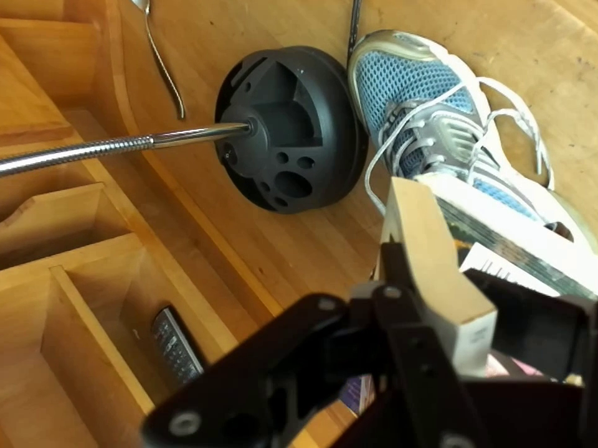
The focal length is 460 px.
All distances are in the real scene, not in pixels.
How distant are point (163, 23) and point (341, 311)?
60.0cm

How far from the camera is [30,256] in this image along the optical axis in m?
0.50

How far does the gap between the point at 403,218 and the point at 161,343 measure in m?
0.37

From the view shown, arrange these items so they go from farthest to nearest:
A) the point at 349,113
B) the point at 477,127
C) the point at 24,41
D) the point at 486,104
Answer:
1. the point at 24,41
2. the point at 349,113
3. the point at 486,104
4. the point at 477,127

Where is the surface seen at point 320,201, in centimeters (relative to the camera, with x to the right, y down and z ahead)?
(2.2, -2.2, 46.3)

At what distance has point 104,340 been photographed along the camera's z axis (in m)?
0.39

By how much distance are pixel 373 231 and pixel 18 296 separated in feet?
1.07

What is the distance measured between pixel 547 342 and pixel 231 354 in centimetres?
6.8

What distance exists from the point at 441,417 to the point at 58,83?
0.78 metres

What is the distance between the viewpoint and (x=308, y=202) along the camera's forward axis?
0.45 m

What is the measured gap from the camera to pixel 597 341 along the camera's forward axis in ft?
0.30

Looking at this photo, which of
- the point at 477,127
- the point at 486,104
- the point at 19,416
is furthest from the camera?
the point at 19,416

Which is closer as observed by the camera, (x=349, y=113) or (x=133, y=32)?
(x=349, y=113)

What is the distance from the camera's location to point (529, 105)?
1.119 ft

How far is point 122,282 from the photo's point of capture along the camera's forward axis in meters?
0.50

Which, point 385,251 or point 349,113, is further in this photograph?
point 349,113

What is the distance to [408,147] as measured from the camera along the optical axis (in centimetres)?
32.9

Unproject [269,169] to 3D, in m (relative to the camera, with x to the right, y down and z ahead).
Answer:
(-0.027, -0.051, 0.433)

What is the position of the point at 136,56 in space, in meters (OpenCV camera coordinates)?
(-0.227, -0.237, 0.671)

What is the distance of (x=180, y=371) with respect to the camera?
1.479 feet

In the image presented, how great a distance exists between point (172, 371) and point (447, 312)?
41.1 centimetres

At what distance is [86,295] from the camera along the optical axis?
0.47 m
